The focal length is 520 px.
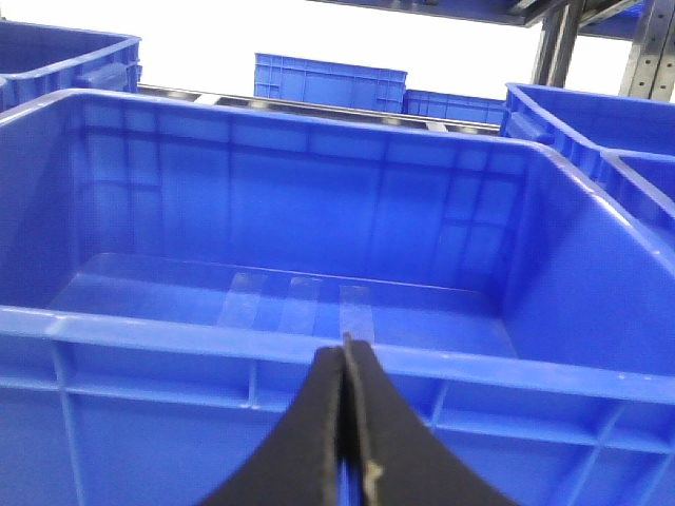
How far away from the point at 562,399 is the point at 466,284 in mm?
339

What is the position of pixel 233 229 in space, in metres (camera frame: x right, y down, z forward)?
(-0.098, -0.011, 0.504)

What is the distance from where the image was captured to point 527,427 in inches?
7.80

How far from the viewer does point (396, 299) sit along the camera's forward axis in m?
0.505

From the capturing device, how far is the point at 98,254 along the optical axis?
0.511m

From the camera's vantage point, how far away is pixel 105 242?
0.512 metres

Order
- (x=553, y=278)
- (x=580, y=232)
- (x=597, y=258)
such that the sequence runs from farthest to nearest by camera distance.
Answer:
(x=553, y=278), (x=580, y=232), (x=597, y=258)

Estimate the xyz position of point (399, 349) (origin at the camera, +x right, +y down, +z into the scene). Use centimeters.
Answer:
(2.4, 4.0, 19.0)

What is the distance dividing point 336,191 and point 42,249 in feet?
0.822

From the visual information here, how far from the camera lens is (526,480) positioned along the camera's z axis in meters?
0.214

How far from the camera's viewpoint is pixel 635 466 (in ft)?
0.683

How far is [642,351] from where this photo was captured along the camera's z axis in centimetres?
28.8

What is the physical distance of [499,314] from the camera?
0.498 metres

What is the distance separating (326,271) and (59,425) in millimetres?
338

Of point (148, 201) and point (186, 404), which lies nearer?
point (186, 404)

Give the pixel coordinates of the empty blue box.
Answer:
(316, 349)

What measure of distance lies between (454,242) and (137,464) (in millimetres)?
364

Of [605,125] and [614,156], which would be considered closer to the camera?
[614,156]
